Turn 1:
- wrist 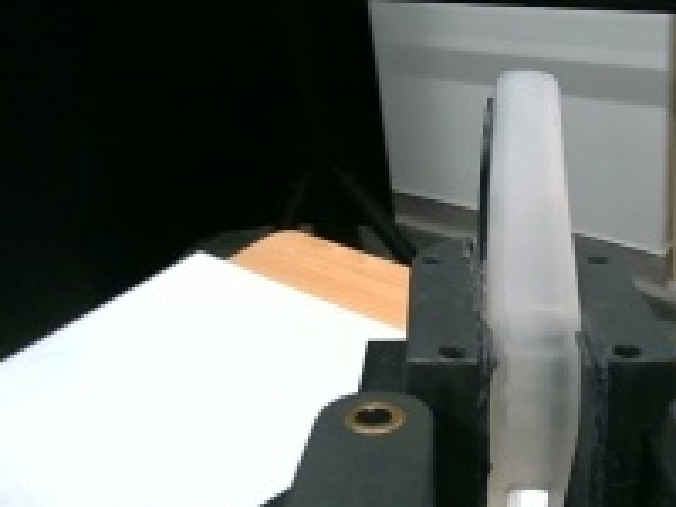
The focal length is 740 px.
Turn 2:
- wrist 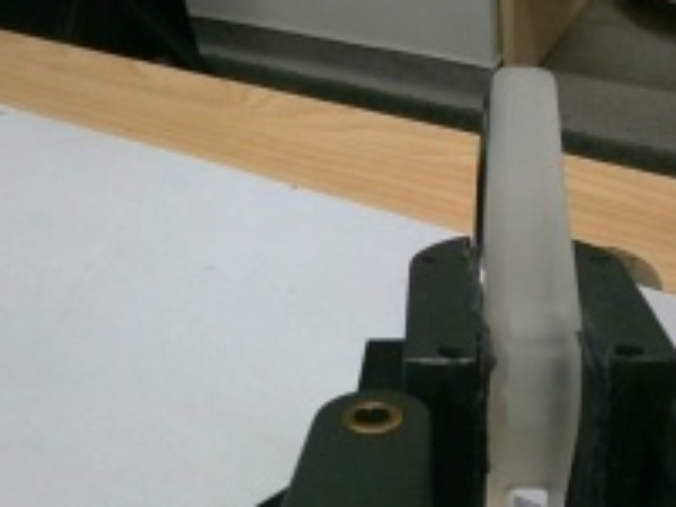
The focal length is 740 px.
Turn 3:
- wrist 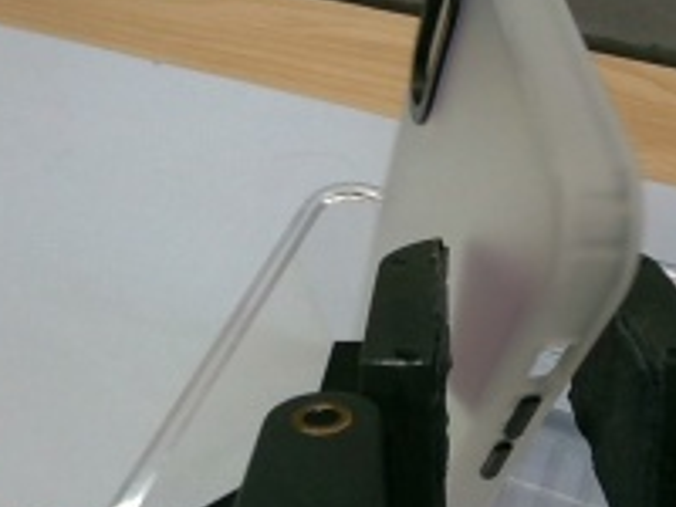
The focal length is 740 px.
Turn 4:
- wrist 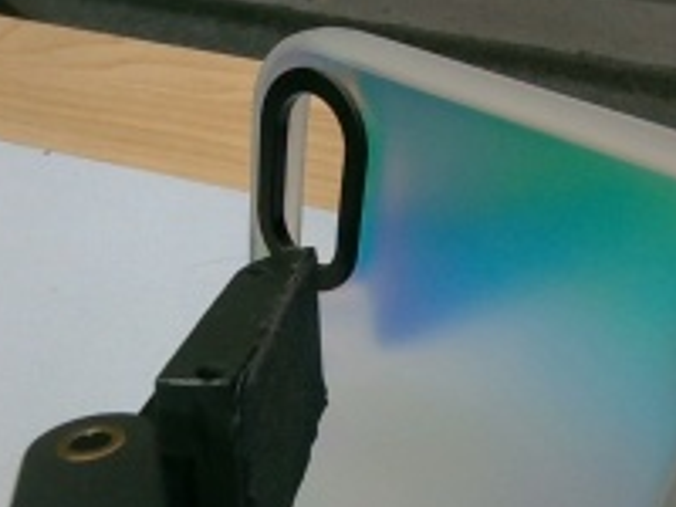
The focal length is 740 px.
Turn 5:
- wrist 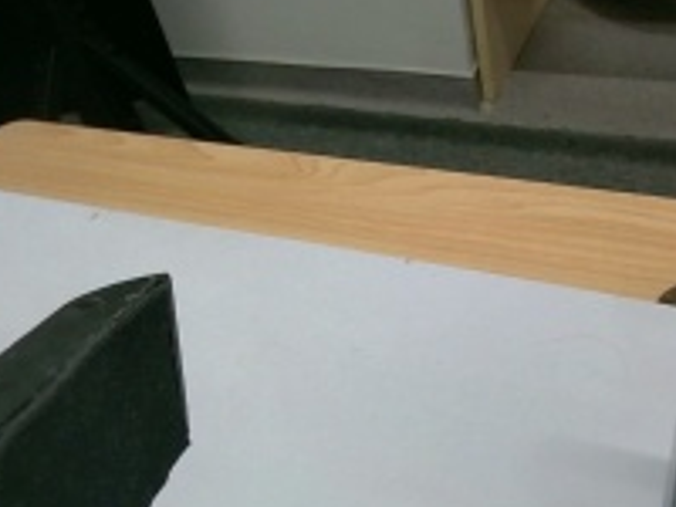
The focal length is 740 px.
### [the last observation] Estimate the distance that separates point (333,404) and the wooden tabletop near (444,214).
0.5 feet.

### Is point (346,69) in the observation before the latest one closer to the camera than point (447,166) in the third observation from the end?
Yes.

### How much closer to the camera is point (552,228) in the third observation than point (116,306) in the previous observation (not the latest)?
0.6 feet.

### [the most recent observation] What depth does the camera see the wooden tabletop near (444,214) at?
1.4 feet.

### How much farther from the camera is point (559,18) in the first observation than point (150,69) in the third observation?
3.6 feet.

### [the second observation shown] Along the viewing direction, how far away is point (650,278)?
0.9 feet.

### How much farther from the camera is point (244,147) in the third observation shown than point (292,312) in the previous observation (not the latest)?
0.7 feet.

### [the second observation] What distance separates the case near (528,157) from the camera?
0.4 feet.

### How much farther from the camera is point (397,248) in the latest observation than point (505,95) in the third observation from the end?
1.1 feet.

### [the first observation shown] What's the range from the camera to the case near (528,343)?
0.3 feet.

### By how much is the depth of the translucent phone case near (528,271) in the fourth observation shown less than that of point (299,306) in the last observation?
0.9 feet.

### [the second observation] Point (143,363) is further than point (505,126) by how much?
0.5 feet.

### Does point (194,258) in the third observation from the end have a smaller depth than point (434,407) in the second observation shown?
No.

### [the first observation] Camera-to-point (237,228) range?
5.5 feet.

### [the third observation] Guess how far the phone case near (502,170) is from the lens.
0.3 feet.

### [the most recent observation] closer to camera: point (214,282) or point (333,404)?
Point (333,404).

